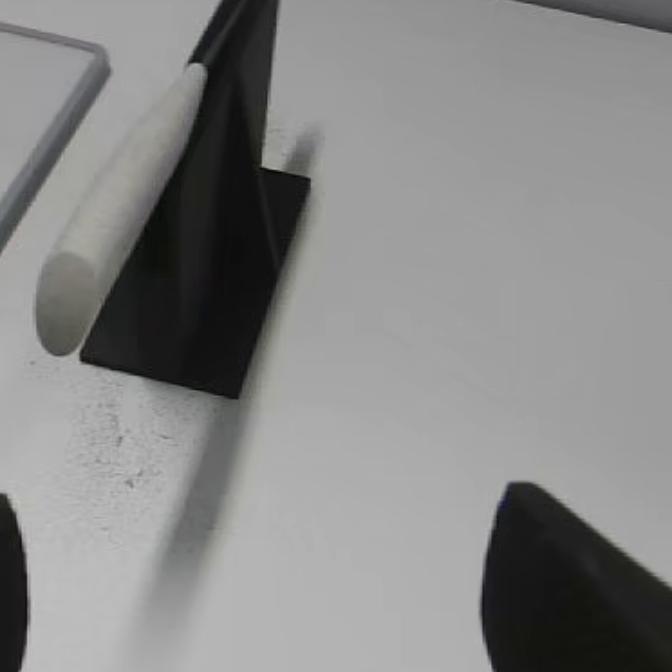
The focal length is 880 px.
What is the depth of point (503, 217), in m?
0.49
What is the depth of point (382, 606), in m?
0.36
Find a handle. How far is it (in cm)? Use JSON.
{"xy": [123, 199], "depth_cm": 27.5}
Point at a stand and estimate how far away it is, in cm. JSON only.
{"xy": [214, 246], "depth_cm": 41.4}
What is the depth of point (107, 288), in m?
0.27
